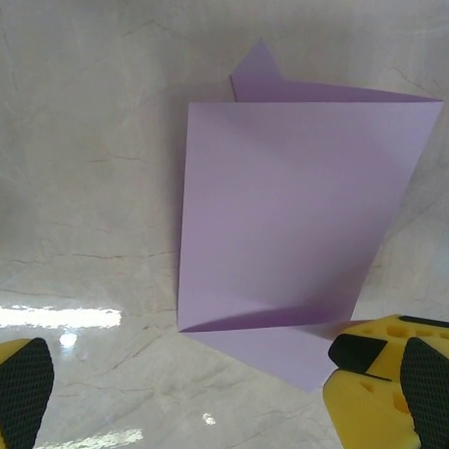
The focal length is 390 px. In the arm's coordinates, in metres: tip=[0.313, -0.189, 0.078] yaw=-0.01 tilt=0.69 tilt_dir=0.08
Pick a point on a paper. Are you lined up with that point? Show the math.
Paper: pixel (298, 173)
Going straight down, the gripper lands at: (113, 260)
Gap right in the picture ≈ 0.064 m
Gap up in the picture ≈ 0.024 m
Picture right, in the arm's axes = (cos(yaw), sin(yaw)) = (cos(-0.01), sin(-0.01)) = (1.000, -0.010)
Picture up, in the arm's axes = (-sin(yaw), cos(yaw)) = (0.010, 1.000)
Move = gap right * picture right + gap up * picture up = 0.064 * (1.000, -0.010) + 0.024 * (0.010, 1.000) = (0.064, 0.023) m
Target = tip + move = (0.313, -0.189) + (0.064, 0.023) = (0.377, -0.166) m
Length of the move = sqrt(0.064^2 + 0.023^2) = 0.068 m
Lined up (within 0.02 m)? 0.068 >= 0.02, so no
